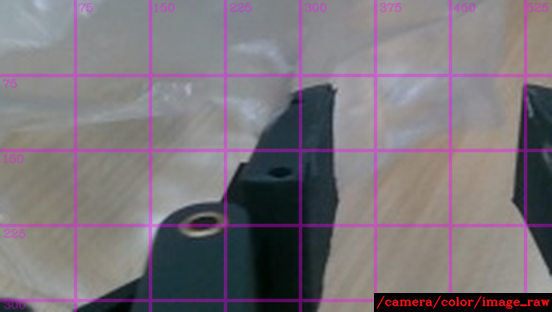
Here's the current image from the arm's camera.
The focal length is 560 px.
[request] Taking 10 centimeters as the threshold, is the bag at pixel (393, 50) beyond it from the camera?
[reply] yes
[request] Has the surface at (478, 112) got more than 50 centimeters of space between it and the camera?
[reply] no
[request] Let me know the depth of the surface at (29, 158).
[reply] About 23 centimeters from the camera.
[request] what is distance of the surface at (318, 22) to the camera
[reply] 24 centimeters.
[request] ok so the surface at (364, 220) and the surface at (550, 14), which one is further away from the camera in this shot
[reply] My answer is the surface at (550, 14).
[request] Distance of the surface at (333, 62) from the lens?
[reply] About 23 centimeters from the camera.
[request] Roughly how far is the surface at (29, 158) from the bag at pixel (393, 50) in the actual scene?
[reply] Roughly 15 centimeters in a straight line.
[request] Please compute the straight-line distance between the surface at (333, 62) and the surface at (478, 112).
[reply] ~6 centimeters
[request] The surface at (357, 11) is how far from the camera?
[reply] That's 24 centimeters.
